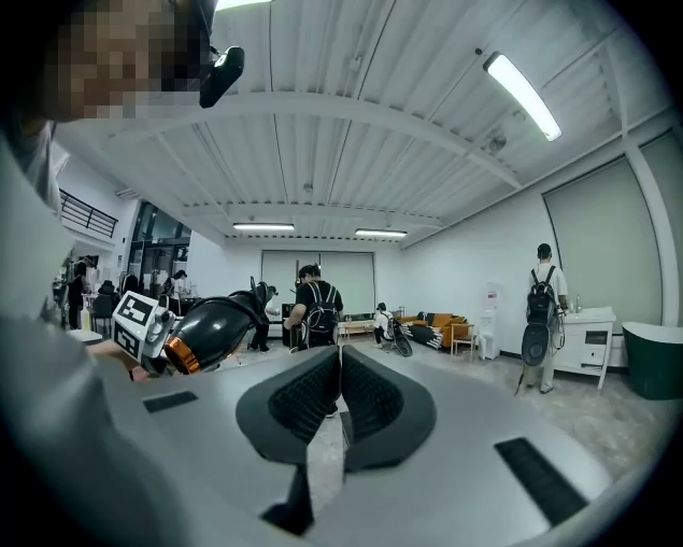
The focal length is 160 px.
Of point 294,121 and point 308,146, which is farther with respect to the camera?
point 308,146

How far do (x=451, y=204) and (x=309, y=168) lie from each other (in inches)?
105.33

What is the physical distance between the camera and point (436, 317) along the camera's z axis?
3.62 metres

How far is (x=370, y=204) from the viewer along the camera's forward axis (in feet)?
9.26

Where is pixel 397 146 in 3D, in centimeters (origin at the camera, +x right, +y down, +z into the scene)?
(63.5, -144.0, 151.4)

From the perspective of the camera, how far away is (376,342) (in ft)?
11.88

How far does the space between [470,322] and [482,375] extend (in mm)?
1357

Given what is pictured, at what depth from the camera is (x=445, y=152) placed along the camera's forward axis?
4.870 ft

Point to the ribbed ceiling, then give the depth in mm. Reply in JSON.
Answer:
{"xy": [353, 137], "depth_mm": 1415}

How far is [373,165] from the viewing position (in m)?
1.85

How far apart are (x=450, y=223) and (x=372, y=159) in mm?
2439

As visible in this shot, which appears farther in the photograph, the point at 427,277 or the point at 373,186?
the point at 427,277

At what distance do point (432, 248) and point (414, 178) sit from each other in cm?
238.6

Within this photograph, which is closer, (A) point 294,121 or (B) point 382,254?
(A) point 294,121

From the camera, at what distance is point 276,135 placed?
1.32m

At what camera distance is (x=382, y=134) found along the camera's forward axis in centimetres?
135.7

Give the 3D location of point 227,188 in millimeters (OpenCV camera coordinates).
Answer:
(-1788, -1305, 2072)

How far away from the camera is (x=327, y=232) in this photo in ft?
14.12
